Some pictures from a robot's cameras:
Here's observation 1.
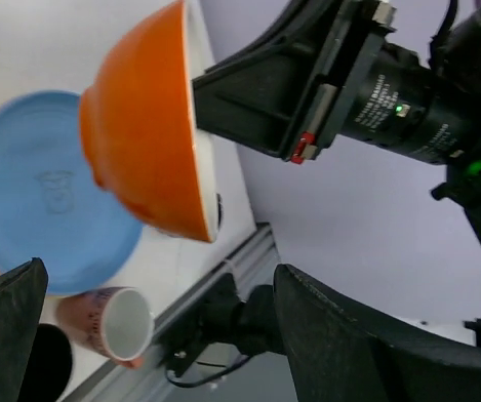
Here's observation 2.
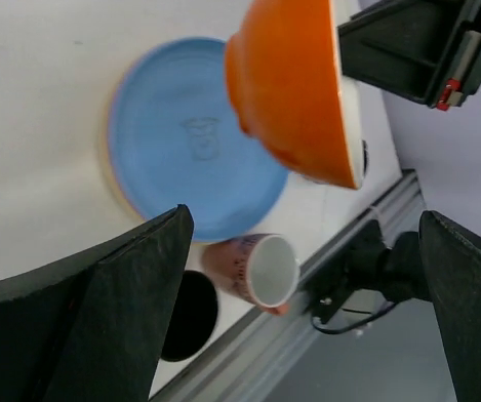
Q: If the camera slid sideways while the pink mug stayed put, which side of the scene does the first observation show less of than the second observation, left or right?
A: left
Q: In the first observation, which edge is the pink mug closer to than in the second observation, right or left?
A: left
